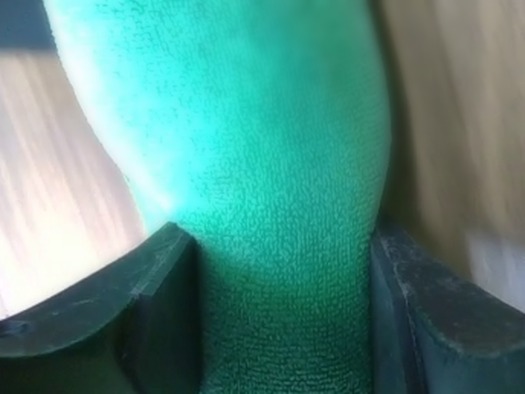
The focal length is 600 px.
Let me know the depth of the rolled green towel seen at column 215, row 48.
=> approx. 11.1 centimeters
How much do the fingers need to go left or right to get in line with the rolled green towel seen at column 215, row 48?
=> left by 1.2 centimeters
